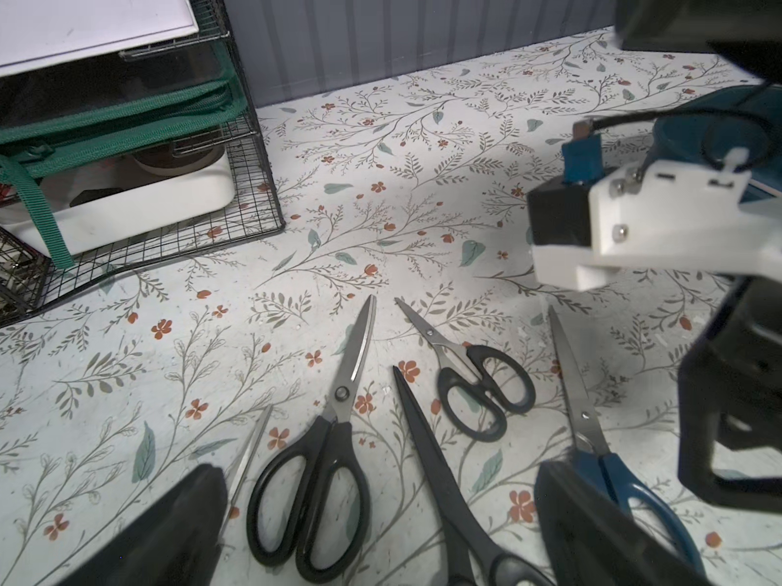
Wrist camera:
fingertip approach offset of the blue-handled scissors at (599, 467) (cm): 6.1
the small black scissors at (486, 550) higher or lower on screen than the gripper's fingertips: lower
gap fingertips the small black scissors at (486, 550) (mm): 114
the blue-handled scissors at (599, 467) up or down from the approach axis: down
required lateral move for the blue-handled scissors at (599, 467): right
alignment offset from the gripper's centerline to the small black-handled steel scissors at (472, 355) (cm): right by 6.6, then down by 5.1
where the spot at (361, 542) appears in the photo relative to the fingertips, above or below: below
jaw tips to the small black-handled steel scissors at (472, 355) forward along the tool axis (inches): 4.8
